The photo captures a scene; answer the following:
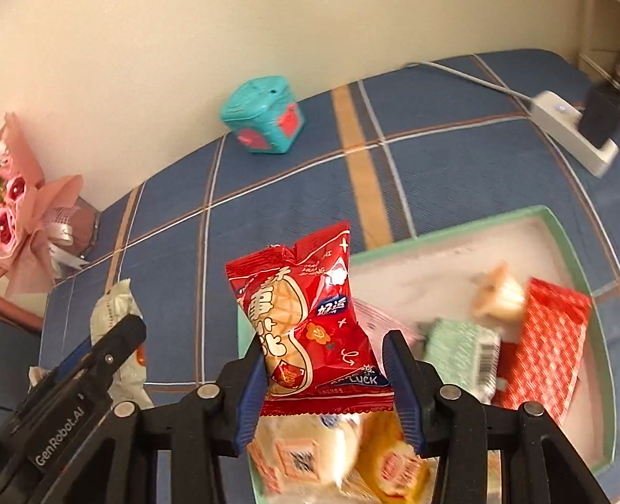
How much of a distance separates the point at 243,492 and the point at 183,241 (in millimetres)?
314

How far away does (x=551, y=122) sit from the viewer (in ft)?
0.728

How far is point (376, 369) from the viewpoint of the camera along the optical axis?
3.95 inches

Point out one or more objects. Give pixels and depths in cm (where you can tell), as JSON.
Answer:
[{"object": "green-rimmed tray", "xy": [558, 229], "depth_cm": 17.7}, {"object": "mint packet", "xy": [463, 348], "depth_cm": 16.8}, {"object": "red peanut snack packet", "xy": [309, 329], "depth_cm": 10.1}, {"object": "white power strip", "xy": [573, 133]}, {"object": "cream packet", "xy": [113, 319], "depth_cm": 14.5}, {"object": "red checked packet", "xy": [546, 348], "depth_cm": 14.2}]

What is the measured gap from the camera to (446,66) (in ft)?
1.119

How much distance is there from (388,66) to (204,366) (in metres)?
0.477

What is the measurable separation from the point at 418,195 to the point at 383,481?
0.248 m

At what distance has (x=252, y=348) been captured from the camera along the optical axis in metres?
0.098

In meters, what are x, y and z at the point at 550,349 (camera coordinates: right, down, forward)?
(0.162, 0.065, 0.140)

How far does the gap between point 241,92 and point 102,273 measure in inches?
15.87

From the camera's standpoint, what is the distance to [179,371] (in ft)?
0.961

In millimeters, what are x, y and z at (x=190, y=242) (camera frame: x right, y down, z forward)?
(-159, -14, 367)

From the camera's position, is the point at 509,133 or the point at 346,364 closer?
the point at 346,364

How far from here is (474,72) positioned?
0.316 metres

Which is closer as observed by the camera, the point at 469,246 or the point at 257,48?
the point at 469,246

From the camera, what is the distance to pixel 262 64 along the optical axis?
0.362 m

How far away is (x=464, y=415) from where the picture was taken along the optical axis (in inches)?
2.33

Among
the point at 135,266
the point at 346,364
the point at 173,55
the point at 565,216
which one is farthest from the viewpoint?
the point at 135,266
